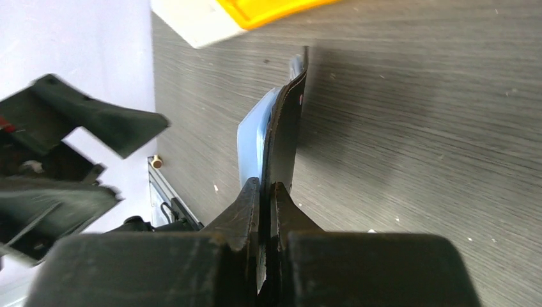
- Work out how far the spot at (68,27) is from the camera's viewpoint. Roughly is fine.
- roughly 554 mm
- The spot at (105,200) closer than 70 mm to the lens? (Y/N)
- N
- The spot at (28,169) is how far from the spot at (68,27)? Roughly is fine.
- roughly 477 mm
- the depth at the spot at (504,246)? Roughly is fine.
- roughly 150 mm
